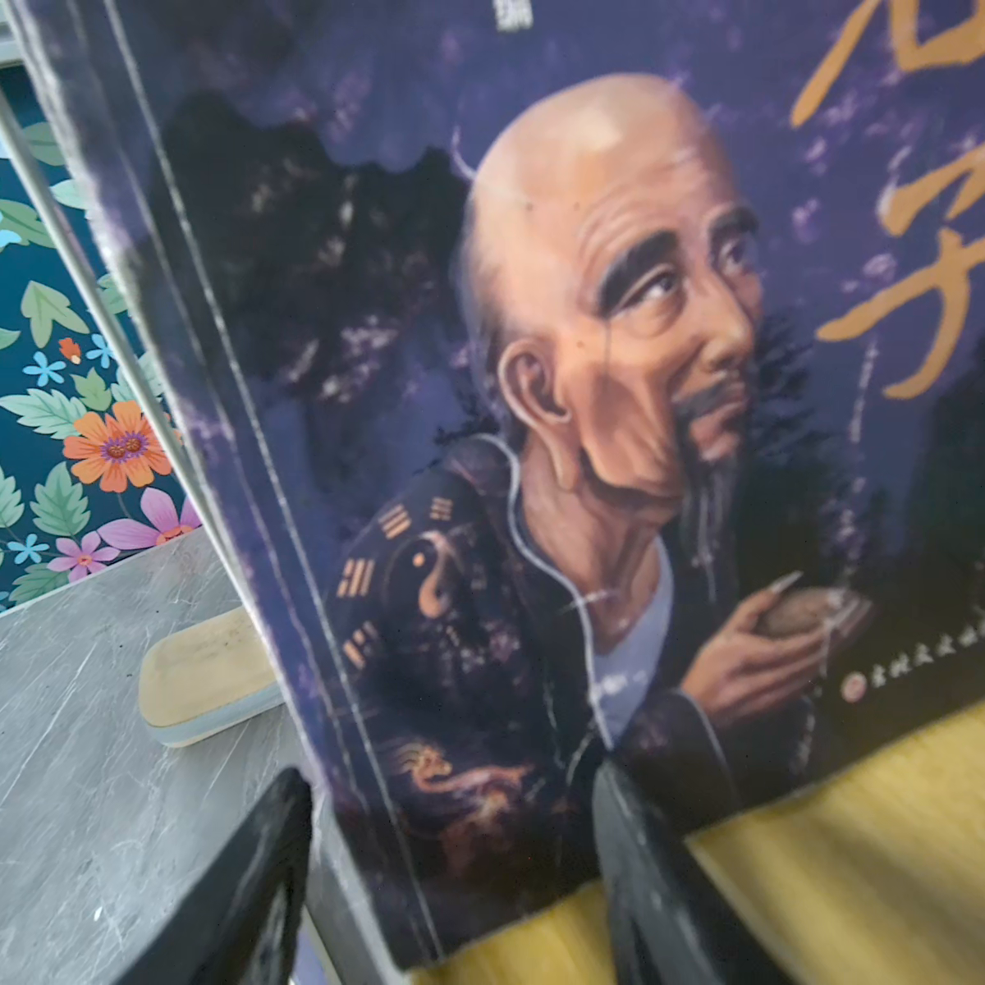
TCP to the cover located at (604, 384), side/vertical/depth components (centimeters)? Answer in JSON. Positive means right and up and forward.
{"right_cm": 2.6, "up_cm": 6.1, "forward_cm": 2.1}
